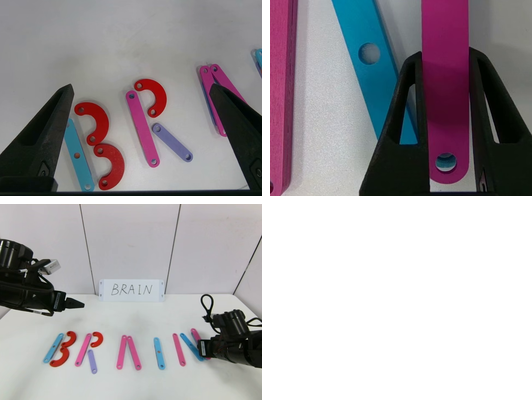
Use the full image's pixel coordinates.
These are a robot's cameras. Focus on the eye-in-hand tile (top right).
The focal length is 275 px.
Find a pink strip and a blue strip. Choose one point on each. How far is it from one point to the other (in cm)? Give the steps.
Pink strip: at (445, 22), depth ≈ 11.3 cm
Blue strip: at (357, 30), depth ≈ 12.5 cm
Gap across the image ≈ 3.9 cm
Depth gap = 12.5 − 11.3 = 1.2 cm
Straight-line distance = √(gap across the image² + depth gap²) = √(3.9² + 1.2²) = 4.1 cm
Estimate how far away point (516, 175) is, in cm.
7.6
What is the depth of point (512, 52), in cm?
12.7
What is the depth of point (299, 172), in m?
0.136
